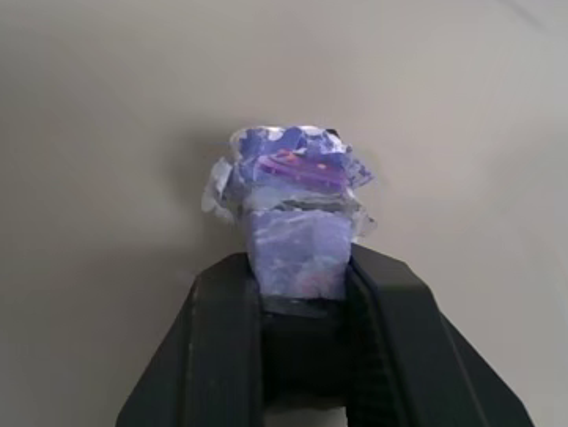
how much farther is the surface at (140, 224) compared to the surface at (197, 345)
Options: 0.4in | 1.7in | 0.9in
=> 1.7in
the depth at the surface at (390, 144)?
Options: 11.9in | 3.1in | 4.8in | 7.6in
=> 4.8in
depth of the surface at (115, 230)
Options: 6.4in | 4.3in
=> 4.3in
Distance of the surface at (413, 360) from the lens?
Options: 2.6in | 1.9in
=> 2.6in
